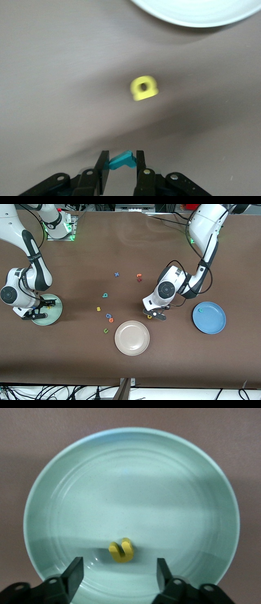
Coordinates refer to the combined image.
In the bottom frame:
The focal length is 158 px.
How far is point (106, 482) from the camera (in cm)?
15.1
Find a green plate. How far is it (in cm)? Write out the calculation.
Location: (45, 489)
Endpoints: (23, 515), (239, 515)
Size in the image = 239 − 23 = 216 px
Physical size ≈ 18.9 cm
Depth = focal length × physical size ÷ size in the image = 158 × 18.9 ÷ 216 = 13.8 cm
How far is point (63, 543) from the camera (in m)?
0.17
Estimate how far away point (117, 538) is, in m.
0.17
